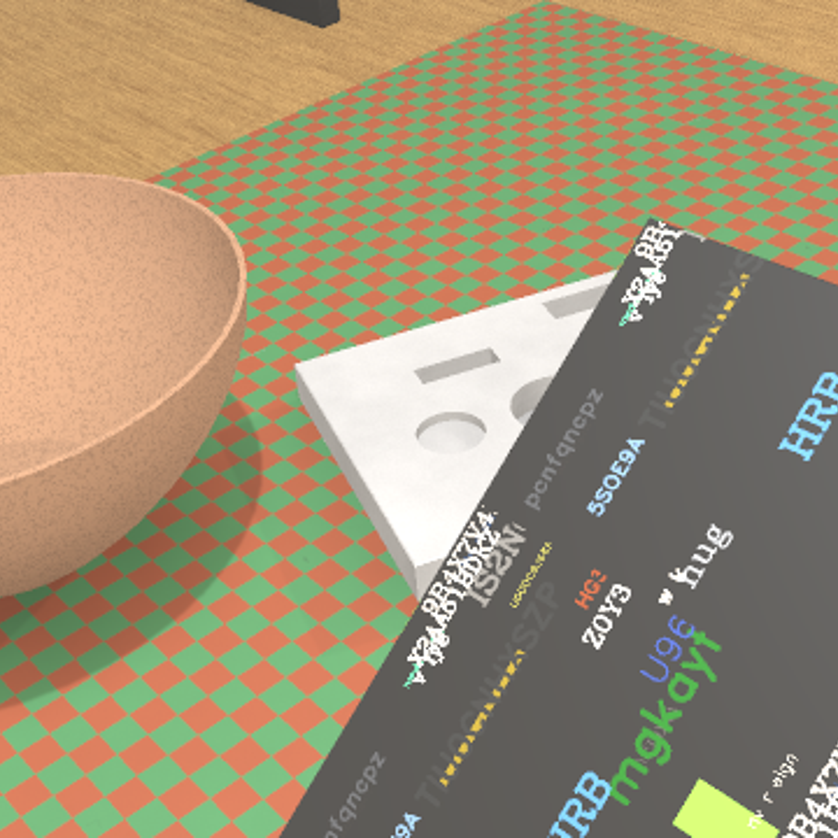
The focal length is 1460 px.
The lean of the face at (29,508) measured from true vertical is 13 degrees.
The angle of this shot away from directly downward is 54 degrees.
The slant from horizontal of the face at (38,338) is 51 degrees.
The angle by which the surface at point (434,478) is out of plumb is 90 degrees.
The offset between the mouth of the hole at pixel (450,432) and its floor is 0.4 cm.
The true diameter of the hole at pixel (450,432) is 2.3 cm.
